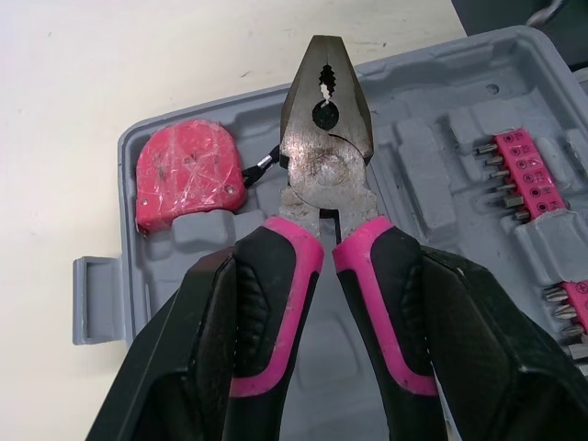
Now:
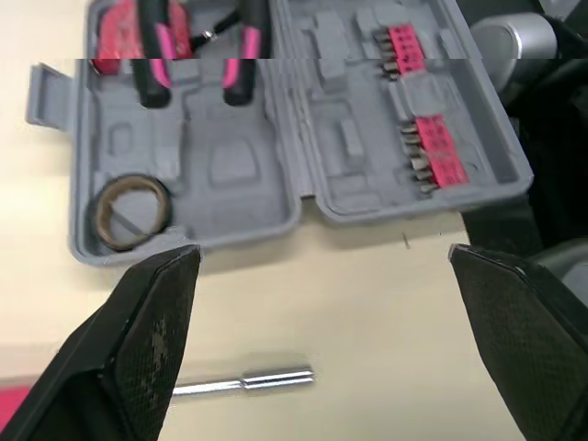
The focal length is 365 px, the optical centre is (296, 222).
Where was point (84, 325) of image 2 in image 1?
on the gripper
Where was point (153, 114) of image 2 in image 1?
hidden
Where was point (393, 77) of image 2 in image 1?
[519, 216]
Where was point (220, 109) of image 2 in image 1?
hidden
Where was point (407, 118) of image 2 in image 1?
[551, 281]
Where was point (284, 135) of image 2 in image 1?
hidden
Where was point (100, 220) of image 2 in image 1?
out of view
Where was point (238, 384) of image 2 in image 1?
out of view
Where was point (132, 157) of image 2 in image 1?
hidden
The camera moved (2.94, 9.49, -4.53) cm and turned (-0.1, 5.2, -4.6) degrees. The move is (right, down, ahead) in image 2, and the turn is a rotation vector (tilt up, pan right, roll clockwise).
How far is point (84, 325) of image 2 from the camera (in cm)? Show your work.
In image 1: it moves with the camera, so can't triangulate
Depth: about 6.2 cm
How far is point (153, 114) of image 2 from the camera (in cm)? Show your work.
In image 1: hidden, so can't triangulate
Depth: about 22.4 cm
